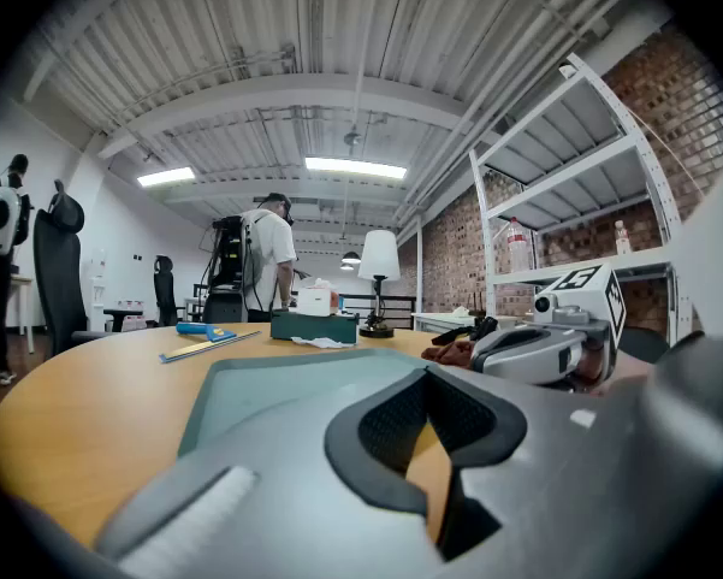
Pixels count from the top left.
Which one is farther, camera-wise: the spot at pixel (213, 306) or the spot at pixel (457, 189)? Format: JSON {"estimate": "spot at pixel (457, 189)"}
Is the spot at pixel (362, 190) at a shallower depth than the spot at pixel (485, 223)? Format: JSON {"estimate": false}
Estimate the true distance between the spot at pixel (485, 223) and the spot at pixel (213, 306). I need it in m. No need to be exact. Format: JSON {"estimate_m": 1.7}
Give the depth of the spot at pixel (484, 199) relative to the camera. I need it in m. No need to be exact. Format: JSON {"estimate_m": 0.9}
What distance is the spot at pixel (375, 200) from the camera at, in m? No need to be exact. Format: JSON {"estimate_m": 3.0}
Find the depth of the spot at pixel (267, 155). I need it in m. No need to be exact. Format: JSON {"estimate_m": 2.1}
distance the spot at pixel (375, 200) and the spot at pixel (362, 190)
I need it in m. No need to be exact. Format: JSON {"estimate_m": 0.3}
